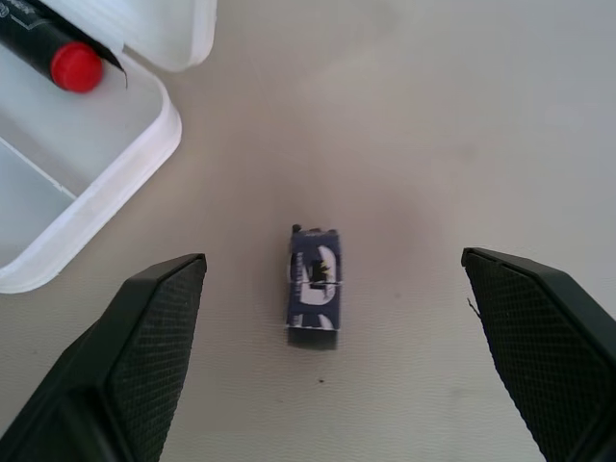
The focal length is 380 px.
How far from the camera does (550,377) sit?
0.067m

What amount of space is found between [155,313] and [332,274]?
0.056 meters

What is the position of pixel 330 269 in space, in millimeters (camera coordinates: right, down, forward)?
(8, 11, 113)

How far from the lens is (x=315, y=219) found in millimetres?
132

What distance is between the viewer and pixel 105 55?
13.9 centimetres

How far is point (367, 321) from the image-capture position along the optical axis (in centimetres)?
11.9

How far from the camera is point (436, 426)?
0.109 meters

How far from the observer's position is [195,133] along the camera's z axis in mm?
141

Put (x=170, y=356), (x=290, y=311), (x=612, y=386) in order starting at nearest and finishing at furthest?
(x=612, y=386), (x=170, y=356), (x=290, y=311)

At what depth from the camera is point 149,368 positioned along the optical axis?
0.065 metres

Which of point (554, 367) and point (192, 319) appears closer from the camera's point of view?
point (554, 367)

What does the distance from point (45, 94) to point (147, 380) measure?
130 mm

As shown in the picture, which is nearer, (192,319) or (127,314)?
(127,314)

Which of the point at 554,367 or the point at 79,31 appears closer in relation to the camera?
the point at 554,367

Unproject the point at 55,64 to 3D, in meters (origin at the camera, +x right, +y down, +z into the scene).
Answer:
(-0.086, -0.058, 0.131)

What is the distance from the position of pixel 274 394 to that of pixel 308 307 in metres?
0.028

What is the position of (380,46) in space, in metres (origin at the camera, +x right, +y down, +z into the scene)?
(0.033, -0.079, 0.161)

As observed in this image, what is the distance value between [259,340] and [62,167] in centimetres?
9.3

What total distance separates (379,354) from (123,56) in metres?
0.137

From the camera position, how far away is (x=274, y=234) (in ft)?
0.426

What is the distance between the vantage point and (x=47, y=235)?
0.113m

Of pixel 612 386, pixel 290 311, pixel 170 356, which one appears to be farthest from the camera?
pixel 290 311

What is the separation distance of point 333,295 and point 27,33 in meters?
0.140
